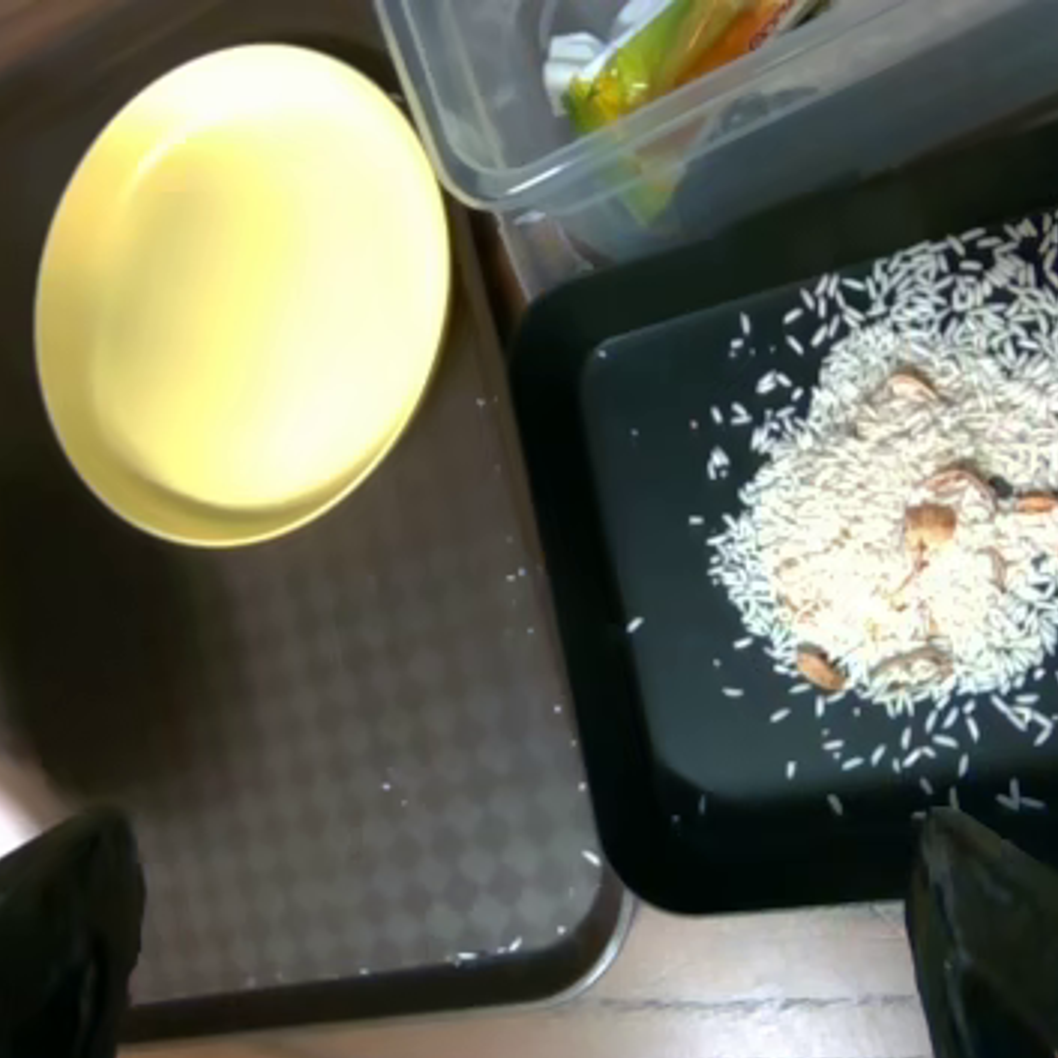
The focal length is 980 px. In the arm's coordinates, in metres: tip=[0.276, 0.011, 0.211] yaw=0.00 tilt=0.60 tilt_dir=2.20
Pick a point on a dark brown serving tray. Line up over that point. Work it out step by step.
Dark brown serving tray: at (292, 693)
Going straight down, the gripper lands at: (785, 679)
Offset right in the picture ~ -0.179 m
Offset up in the picture ~ -0.013 m
Picture right, in the arm's axes = (cos(yaw), sin(yaw)) = (cos(0.00), sin(0.00)) = (1.000, 0.000)
Picture up, in the arm's axes = (-sin(yaw), cos(yaw)) = (0.000, 1.000)
Move = offset right * picture right + offset up * picture up = -0.179 * (1.000, 0.000) + (-0.013) * (0.000, 1.000) = (-0.179, -0.013) m
New position = tip + move = (0.276, 0.011) + (-0.179, -0.013) = (0.097, -0.002) m
Length of the move = sqrt((-0.179)**2 + (-0.013)**2) = 0.179 m
Already lined up (within 0.02 m)? 0.179 >= 0.02, so no
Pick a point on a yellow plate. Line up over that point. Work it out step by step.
Yellow plate: at (244, 256)
Going straight down, the gripper lands at: (785, 679)
Offset right in the picture ~ -0.200 m
Offset up in the picture ~ 0.154 m
Picture right, in the arm's axes = (cos(yaw), sin(yaw)) = (cos(0.00), sin(0.00)) = (1.000, 0.000)
Picture up, in the arm's axes = (-sin(yaw), cos(yaw)) = (0.000, 1.000)
Move = offset right * picture right + offset up * picture up = -0.200 * (1.000, 0.000) + 0.154 * (0.000, 1.000) = (-0.200, 0.154) m
New position = tip + move = (0.276, 0.011) + (-0.200, 0.154) = (0.076, 0.165) m
Length of the move = sqrt((-0.200)**2 + 0.154**2) = 0.252 m
Already lined up (within 0.02 m)? 0.252 >= 0.02, so no
